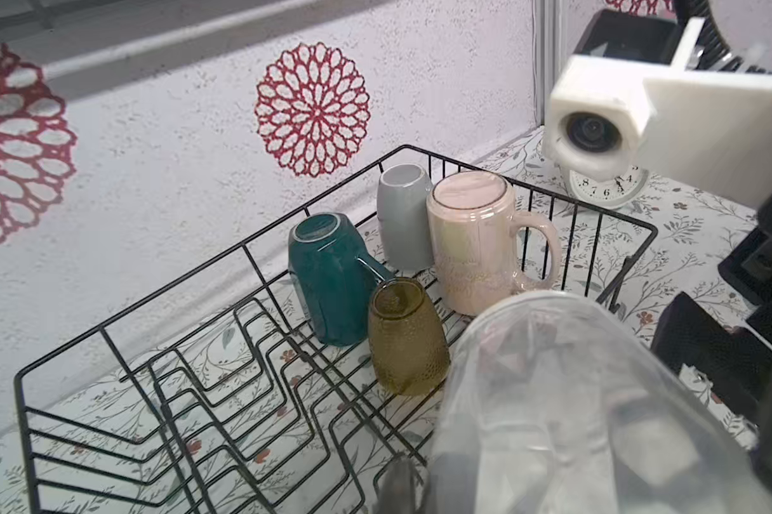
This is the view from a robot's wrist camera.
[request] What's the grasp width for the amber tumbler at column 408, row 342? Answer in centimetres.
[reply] ~6.4 cm
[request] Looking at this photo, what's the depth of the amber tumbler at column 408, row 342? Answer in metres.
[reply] ~0.357 m
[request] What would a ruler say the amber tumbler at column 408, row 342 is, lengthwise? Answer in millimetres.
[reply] ~100 mm
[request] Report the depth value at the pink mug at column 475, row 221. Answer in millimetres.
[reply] ~374 mm
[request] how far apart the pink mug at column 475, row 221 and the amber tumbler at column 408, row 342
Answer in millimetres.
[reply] ~114 mm
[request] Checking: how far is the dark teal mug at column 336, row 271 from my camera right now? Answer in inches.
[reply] ~15.4 in
